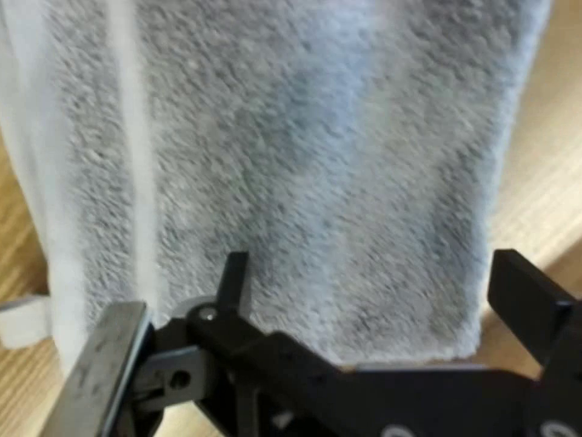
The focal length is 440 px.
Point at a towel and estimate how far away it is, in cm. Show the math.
Pixel: (285, 176)
Endpoints: (20, 186), (498, 186)
Size in pixels = 498 - 20 = 478 px
True size ≈ 19.1 cm
Distance = focal length × true size / size in pixels = 440 × 19.1 / 478 = 17.6 cm
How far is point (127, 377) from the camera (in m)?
0.091
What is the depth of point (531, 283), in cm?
13.5
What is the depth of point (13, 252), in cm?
18.8
